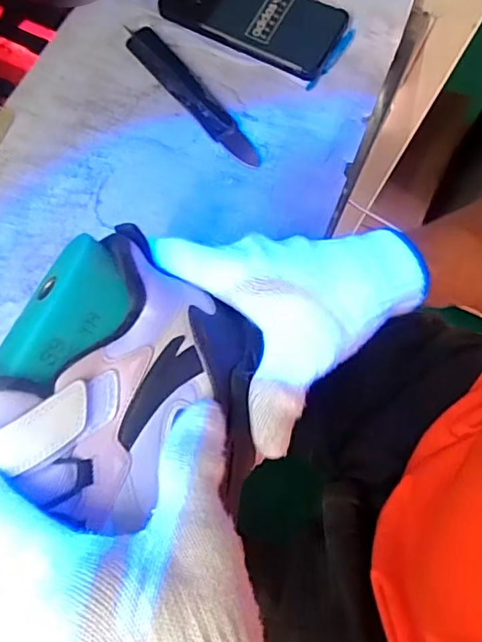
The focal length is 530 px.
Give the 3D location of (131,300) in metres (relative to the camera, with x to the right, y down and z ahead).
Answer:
(-0.059, -0.012, 0.278)

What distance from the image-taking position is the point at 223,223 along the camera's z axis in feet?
1.39

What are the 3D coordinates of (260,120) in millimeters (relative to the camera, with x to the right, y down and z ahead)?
(16, -178, 456)

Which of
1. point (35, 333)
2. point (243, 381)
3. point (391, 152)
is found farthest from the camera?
point (391, 152)

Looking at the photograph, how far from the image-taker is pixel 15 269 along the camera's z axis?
1.293 feet

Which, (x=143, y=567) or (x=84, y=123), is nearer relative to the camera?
(x=143, y=567)

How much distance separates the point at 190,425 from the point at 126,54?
14.27 inches

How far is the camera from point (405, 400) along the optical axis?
0.50m

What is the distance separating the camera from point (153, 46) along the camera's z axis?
1.494 feet

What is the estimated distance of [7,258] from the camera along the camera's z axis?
0.40 m

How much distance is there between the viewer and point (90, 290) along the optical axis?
0.889 ft

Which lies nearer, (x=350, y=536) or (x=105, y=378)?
(x=105, y=378)

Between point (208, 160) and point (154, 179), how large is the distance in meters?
0.05

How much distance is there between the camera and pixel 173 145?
0.44 m

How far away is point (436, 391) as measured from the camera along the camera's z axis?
507 mm

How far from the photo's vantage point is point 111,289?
276 millimetres

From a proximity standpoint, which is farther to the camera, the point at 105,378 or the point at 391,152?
the point at 391,152

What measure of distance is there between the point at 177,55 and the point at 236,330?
0.30 metres

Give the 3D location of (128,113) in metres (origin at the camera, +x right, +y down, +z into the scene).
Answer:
(-0.100, -0.183, 0.446)

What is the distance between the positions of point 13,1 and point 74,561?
535 millimetres

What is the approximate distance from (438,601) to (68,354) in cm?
29.0

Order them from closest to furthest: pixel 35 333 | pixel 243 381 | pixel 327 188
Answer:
1. pixel 35 333
2. pixel 243 381
3. pixel 327 188

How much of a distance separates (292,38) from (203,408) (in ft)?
1.19
